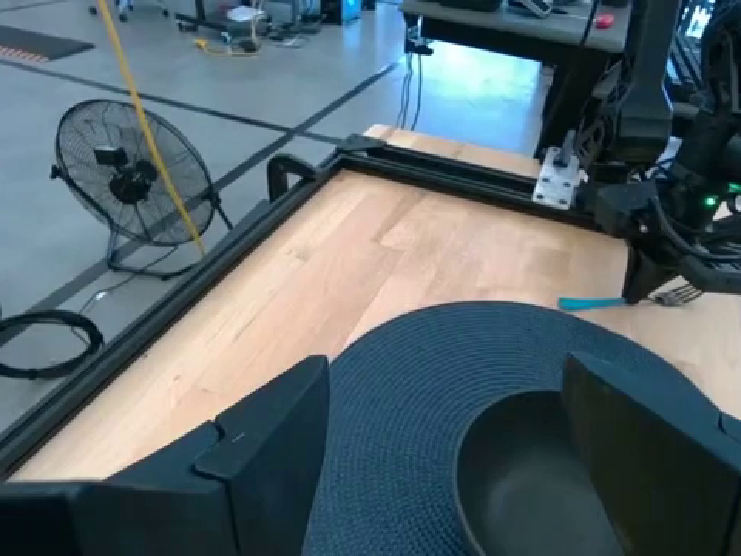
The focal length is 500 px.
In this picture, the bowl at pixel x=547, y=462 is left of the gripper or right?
For the bowl at pixel x=547, y=462, it's right.
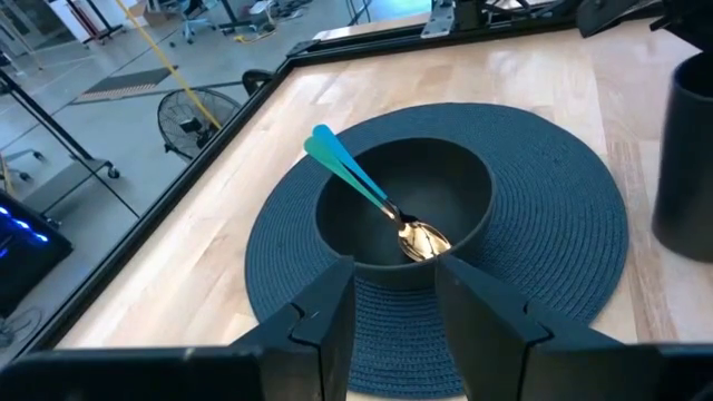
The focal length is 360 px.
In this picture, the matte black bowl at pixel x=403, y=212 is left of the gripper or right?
For the matte black bowl at pixel x=403, y=212, it's right.
